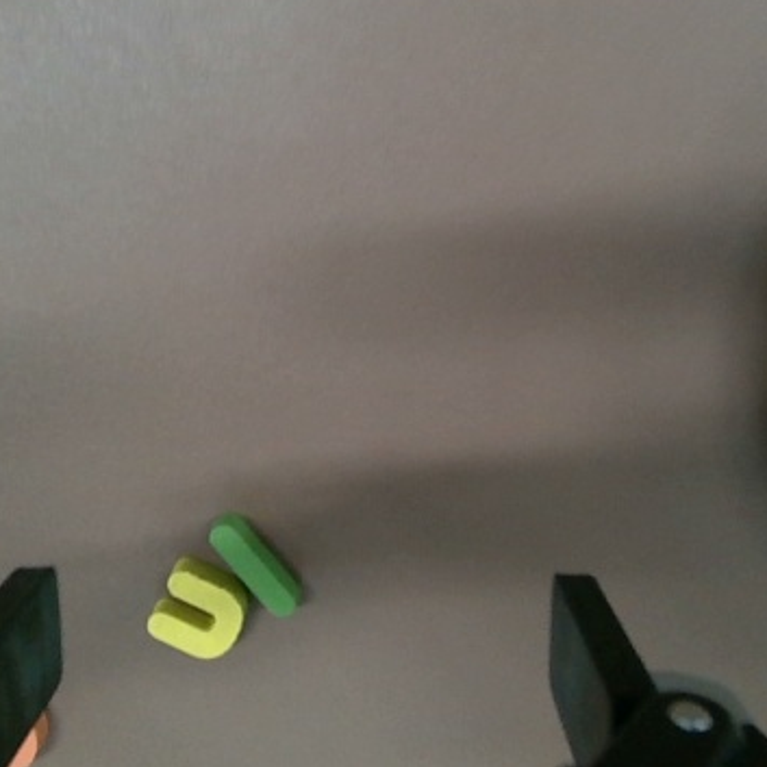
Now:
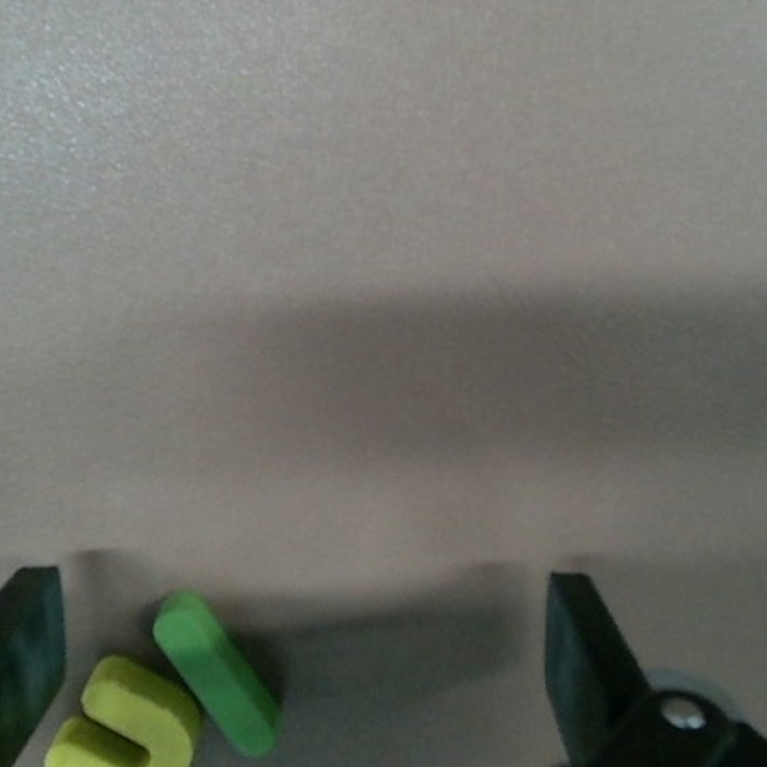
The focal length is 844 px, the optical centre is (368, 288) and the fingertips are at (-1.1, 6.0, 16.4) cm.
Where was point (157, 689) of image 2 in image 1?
[216, 577]
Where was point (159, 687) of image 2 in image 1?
[217, 575]
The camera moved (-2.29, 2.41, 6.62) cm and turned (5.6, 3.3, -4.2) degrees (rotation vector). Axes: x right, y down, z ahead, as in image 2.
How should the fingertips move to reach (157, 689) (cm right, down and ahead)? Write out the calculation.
Same point in image 1: (216, 577)
Lens distortion: small, but the point shifts too little to triangulate reliably
Depth ≈ 15.2 cm
Right of the camera = (x - centre x) * depth / focal length = (157 - 368) * 15.2 / 844 = -3.8 cm
Down from the camera = (y - centre y) * depth / focal length = (689 - 288) * 15.2 / 844 = 7.2 cm
From the fingertips = (right, down, depth) - fingertips = (-3.8, 7.2, 15.2) - (-1.1, 6.0, 16.4) = (-2.7, 1.2, -1.2) cm
Between the fingers? maybe
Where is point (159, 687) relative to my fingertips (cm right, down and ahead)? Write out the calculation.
Same point in image 1: (217, 575)
Lens distortion: small
With the camera's turn undone = (217, 575) rotated by (-5.6, -3.3, 4.2) degrees = (134, 660)
Parallax in y = 660 - 687 = -27 px
Pixels from centre = 660 - 288 = 372 px
Depth = (focal length * move down - pixels from centre * move ahead) / parallax = (844 * 2.41 - 372 * 6.62) / (-27) = (2034.04 - 2462.64) / (-27) = -428.6 / (-27) = 15.9 cm
Right of the camera = (x - centre x) * depth / focal length = (159 - 368) * 15.9 / 844 = -3.9 cm
Down from the camera = (y - centre y) * depth / focal length = (687 - 288) * 15.9 / 844 = 7.5 cm
From the fingertips = (right, down, depth) - fingertips = (-3.9, 7.5, 15.9) - (-1.1, 6.0, 16.4) = (-2.8, 1.5, -0.5) cm
Between the fingers? maybe
